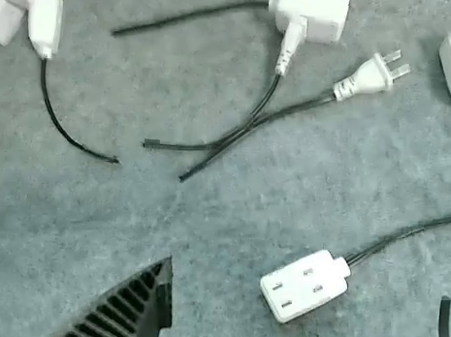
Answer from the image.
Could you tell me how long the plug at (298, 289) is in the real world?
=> around 5.7 cm
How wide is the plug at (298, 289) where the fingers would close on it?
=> around 3.0 cm
